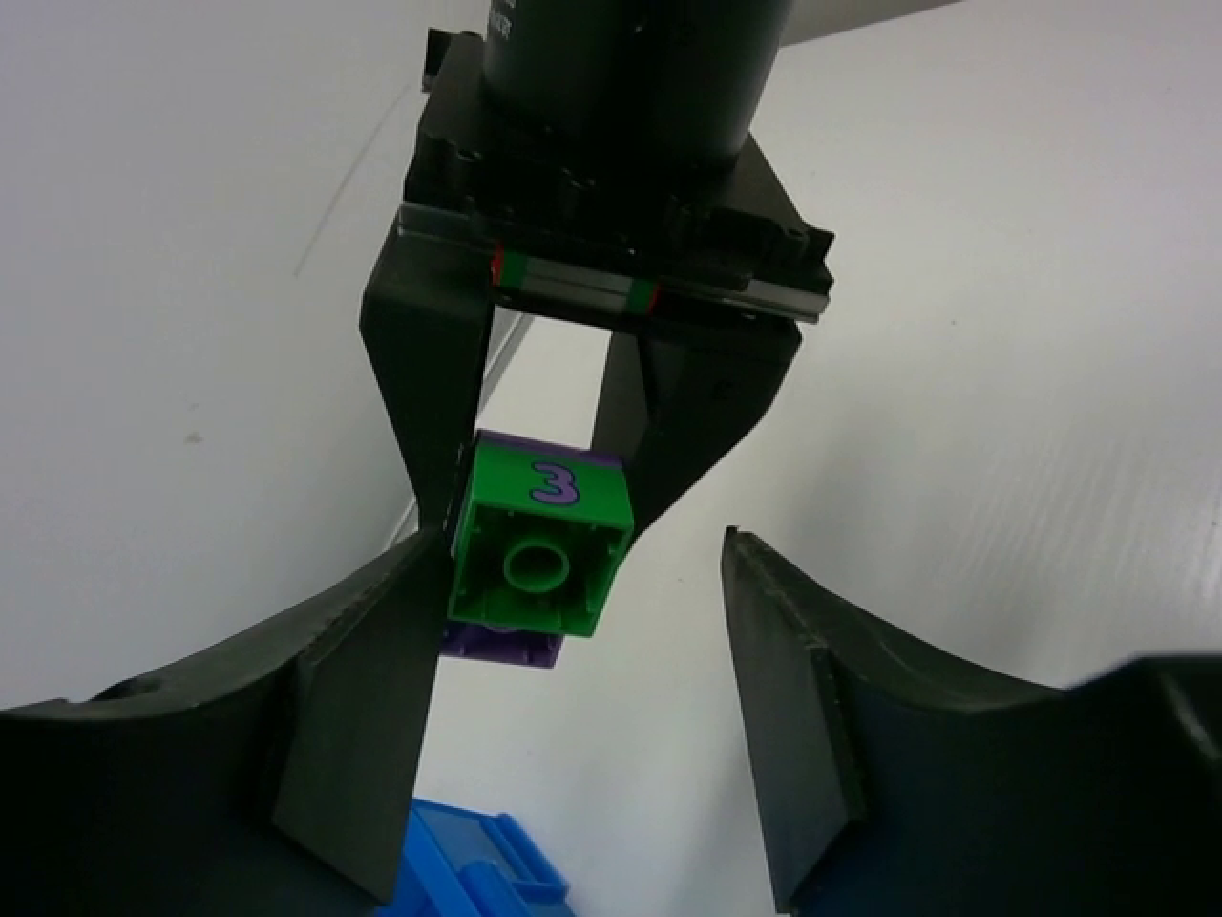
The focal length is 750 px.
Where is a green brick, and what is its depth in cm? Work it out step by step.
Location: (545, 524)
Endpoints: (526, 629), (559, 447)
Span in the image = sqrt((559 - 526)^2 + (629 - 447)^2) = 185 px
Real span ≈ 3.8 cm
Distance from the camera = focal length * real span / span in the image = 750 * 3.8 / 185 = 15.4 cm
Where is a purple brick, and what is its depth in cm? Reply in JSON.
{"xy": [468, 640], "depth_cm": 17.9}
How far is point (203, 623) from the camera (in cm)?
51.4
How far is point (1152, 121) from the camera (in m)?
0.331
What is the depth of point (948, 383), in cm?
33.1
